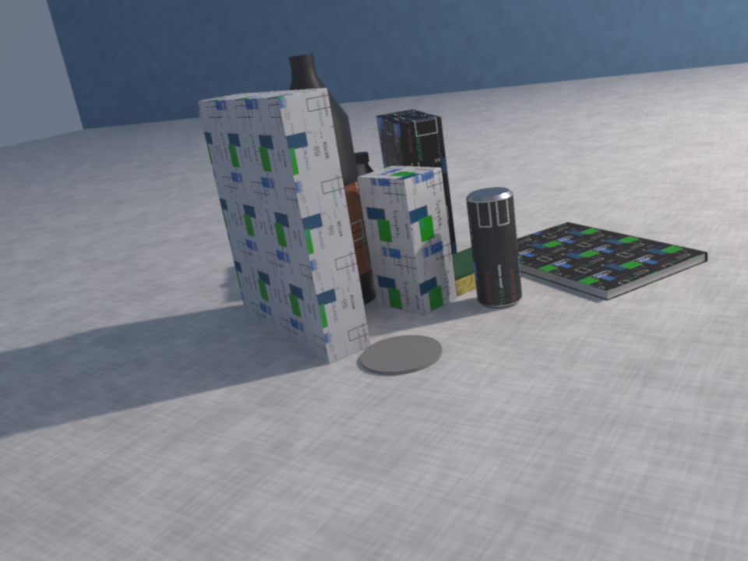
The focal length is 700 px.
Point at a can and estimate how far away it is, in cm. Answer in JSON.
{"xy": [494, 247], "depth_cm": 78.2}
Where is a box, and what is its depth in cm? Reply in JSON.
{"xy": [408, 238], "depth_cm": 79.9}
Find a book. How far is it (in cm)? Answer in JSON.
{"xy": [601, 259], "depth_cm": 87.5}
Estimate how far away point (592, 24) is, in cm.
304.4
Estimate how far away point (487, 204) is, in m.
0.767
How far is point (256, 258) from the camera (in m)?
0.819
